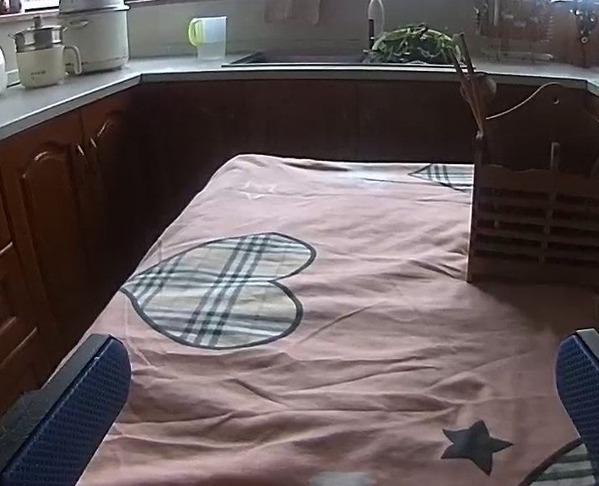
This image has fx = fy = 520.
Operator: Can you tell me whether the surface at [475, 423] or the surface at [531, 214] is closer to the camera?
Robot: The surface at [475, 423].
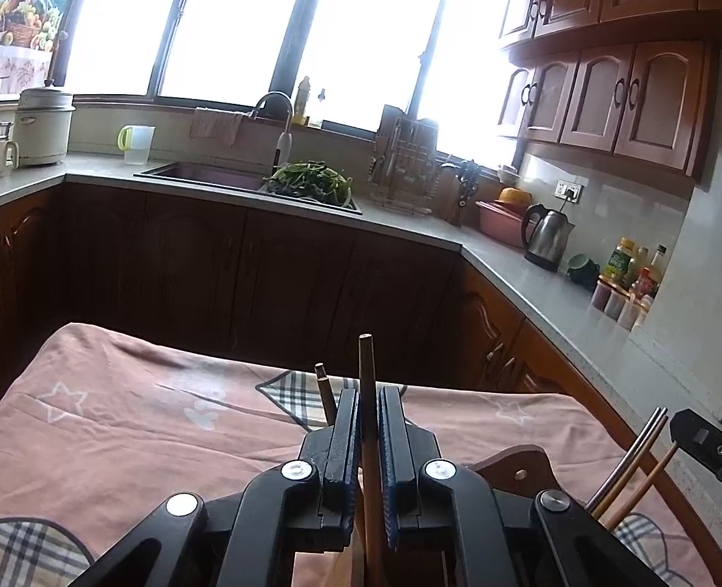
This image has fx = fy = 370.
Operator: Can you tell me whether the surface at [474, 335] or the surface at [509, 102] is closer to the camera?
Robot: The surface at [474, 335].
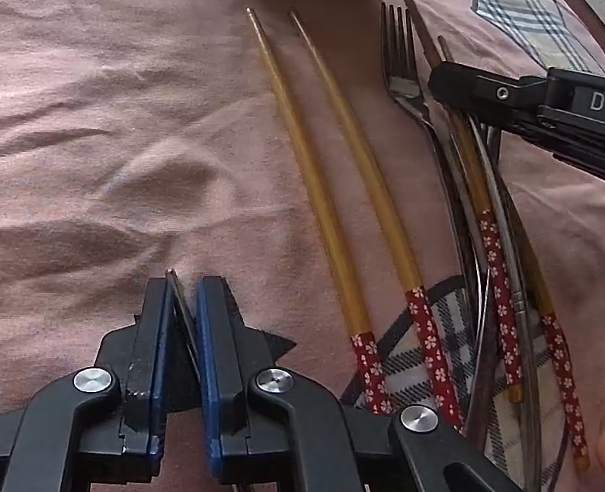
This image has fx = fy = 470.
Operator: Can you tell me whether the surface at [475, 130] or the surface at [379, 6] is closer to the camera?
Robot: The surface at [475, 130].
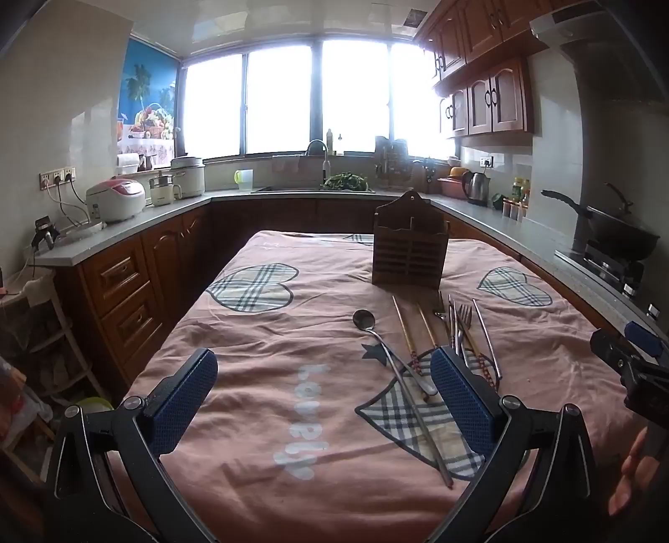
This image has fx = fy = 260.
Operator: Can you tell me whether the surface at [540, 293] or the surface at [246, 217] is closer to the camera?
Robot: The surface at [540, 293].
